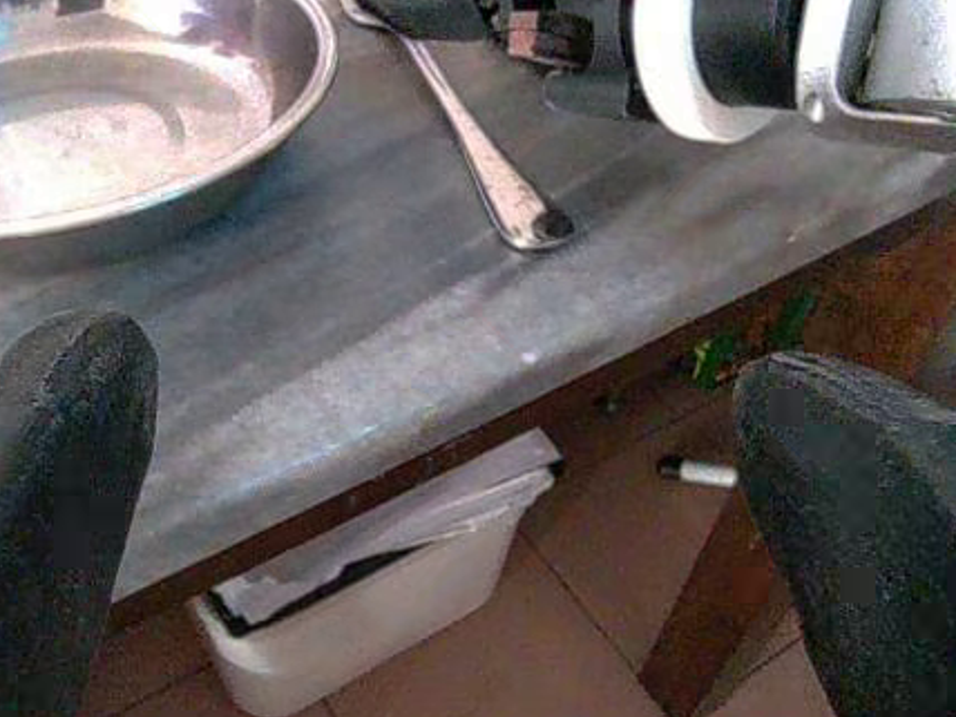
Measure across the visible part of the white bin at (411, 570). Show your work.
True span ≈ 28.7 cm
Edges: (217, 667), (523, 515)
Span in pixels = √((523 − 217)² + (667 − 515)²) = 342 px
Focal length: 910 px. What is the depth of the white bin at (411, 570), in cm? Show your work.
Depth = focal length × true span / span in pixels = 910 × 28.7 / 342 = 76.4 cm
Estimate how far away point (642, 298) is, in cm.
22.0
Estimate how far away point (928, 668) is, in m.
0.068
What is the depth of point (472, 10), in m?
0.260
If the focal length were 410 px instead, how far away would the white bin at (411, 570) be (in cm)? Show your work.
Depth = focal length × true span / span in pixels = 410 × 28.7 / 342 = 34.4 cm
